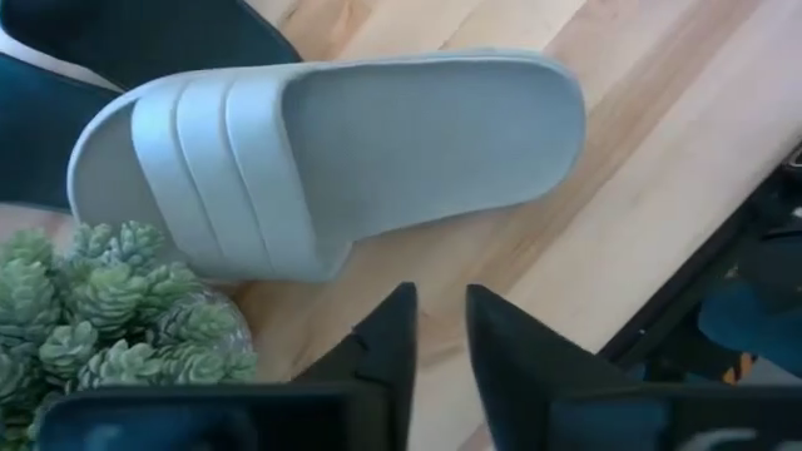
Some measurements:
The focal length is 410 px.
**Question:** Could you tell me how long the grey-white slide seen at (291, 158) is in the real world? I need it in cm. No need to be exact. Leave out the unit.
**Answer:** 25

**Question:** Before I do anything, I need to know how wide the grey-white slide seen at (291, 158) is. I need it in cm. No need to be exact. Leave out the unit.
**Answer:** 9

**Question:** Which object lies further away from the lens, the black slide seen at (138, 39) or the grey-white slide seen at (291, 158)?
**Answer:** black slide

